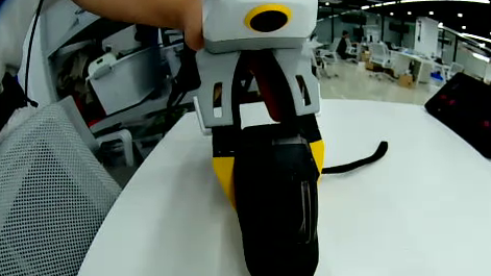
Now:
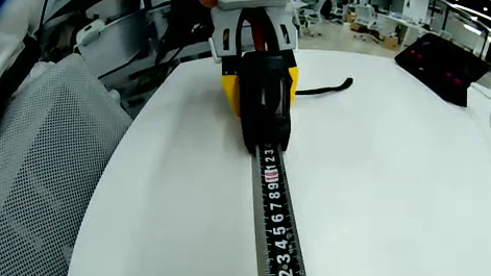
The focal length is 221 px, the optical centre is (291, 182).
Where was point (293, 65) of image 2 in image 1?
[316, 138]
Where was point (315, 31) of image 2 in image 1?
[331, 72]
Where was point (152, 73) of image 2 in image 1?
[167, 114]
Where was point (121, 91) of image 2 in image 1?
[135, 130]
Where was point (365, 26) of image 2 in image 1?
[379, 65]
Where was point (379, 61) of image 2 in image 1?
[408, 111]
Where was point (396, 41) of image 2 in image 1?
[411, 78]
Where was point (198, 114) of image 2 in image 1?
[194, 194]
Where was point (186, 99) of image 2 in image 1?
[183, 168]
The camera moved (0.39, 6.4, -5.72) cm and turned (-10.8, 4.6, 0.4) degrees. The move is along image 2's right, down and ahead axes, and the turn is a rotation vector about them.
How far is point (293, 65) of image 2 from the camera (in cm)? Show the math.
Match in image 1: (316, 138)
Lens distortion: too large to triangulate
Depth ≈ 22.6 cm
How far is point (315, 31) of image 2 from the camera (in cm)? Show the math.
Match in image 1: (331, 72)
Lens distortion: too large to triangulate
Depth ≈ 339.8 cm
